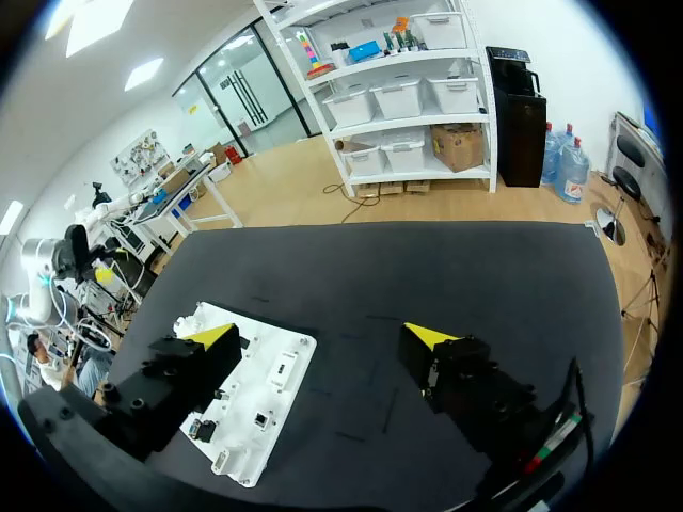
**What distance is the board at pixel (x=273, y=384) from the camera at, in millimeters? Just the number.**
240

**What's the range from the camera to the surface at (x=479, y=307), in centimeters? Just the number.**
22.9

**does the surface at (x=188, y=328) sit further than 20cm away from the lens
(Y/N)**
Y

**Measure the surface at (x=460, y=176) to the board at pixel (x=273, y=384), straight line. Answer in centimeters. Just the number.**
150.9

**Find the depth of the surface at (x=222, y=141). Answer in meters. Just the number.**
3.338

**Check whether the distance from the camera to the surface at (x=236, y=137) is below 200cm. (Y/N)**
N

